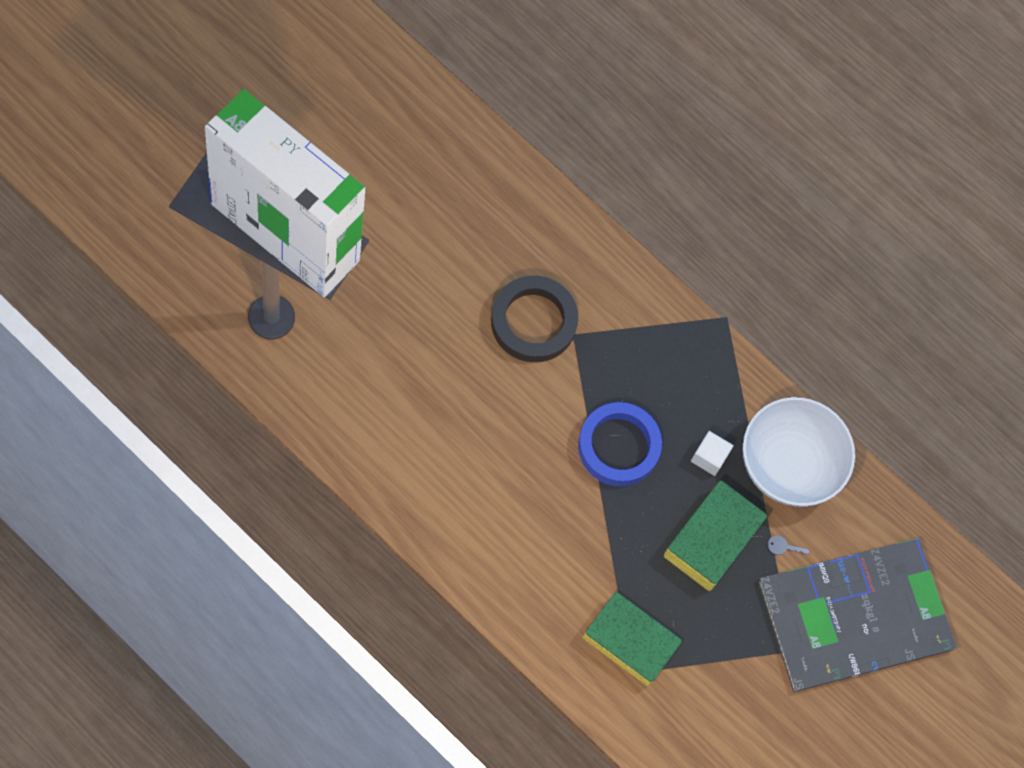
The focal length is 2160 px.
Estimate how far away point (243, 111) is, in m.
2.299
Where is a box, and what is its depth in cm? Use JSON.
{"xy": [284, 192], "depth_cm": 227.6}
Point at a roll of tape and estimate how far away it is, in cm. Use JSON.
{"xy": [549, 293], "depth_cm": 279.4}
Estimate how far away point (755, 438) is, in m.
2.753
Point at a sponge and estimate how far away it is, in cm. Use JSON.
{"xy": [632, 639], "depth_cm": 264.1}
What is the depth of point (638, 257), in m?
2.845
